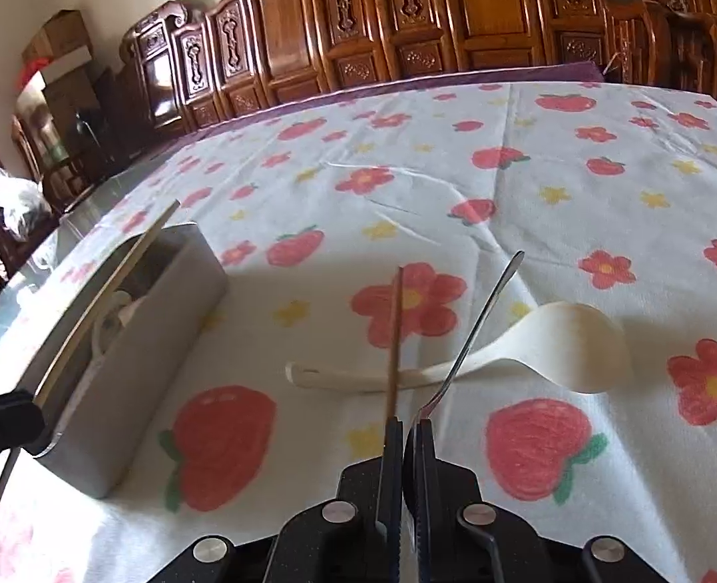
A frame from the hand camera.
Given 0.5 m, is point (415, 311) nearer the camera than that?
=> Yes
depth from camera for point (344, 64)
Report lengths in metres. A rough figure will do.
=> 1.23 m
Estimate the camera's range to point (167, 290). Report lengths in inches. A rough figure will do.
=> 10 in
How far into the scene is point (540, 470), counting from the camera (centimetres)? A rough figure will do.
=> 14 cm
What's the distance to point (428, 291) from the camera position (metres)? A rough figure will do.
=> 0.24 m
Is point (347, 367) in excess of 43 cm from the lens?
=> No
